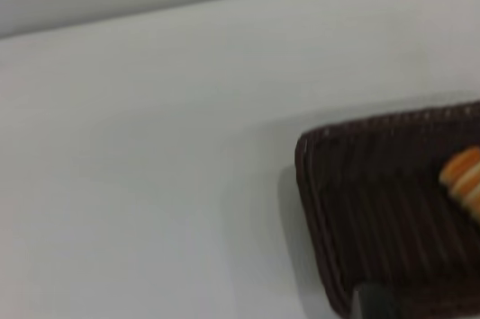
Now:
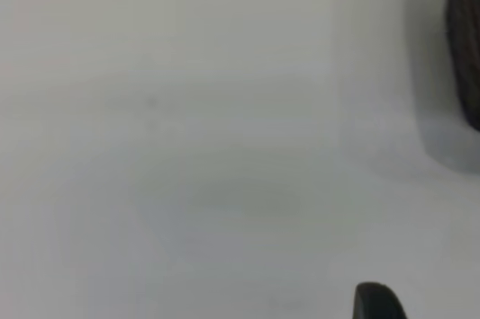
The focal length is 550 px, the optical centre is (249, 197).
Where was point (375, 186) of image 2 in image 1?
out of view
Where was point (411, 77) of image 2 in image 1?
[287, 265]
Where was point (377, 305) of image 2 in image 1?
on the gripper
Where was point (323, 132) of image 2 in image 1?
out of view
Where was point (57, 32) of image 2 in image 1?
out of view
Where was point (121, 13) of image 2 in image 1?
[26, 248]
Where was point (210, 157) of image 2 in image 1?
out of view
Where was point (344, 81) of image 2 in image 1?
[233, 279]
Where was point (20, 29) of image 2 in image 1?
out of view
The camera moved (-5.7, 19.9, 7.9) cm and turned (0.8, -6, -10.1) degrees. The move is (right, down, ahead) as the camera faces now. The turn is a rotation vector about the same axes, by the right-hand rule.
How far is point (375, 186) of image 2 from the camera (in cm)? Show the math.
In image 1: out of view, so can't triangulate
Depth ≈ 45.7 cm
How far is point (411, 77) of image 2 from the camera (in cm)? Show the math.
In image 1: (287, 265)
Lens distortion: small
Corrected for the turn = (287, 265) rotated by (-0.8, 6, 10.1) degrees = (332, 284)
Parallax in y = 284 - 77 = 207 px
Pixels from centre = 284 - 197 = 87 px
Depth = (focal length * move down - pixels from centre * move ahead) / parallax = (550 * 19.9 - 87 * 7.9) / 207 = (10945 - 687.3) / 207 = 10257.7 / 207 = 49.6 cm
